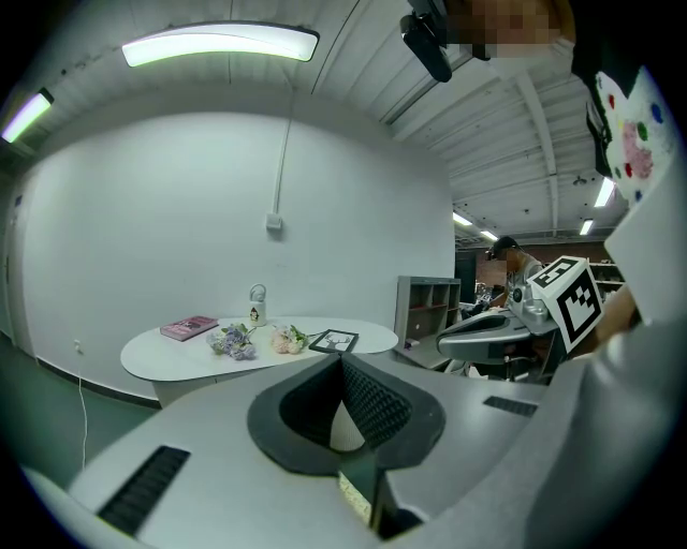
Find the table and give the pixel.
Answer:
[150,359]

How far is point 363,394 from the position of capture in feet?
0.248

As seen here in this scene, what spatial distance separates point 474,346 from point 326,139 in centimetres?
141.5

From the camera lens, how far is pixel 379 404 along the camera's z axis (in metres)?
0.064

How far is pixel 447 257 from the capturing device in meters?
1.656

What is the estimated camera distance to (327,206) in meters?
1.031

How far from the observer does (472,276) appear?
5.316 feet

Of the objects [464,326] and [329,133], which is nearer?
[464,326]

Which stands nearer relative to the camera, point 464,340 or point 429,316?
point 464,340

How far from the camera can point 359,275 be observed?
1153 mm

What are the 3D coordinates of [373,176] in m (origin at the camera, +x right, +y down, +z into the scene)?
(0.248, -0.800, 1.182)

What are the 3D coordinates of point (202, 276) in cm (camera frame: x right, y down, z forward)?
(-77.7, 0.7, 73.5)

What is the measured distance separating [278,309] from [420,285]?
3.850 ft

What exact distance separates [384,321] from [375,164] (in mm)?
1311

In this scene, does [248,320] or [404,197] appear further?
[404,197]

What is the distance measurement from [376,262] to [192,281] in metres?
1.207

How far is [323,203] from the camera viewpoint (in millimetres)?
1018

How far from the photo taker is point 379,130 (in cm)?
120.7
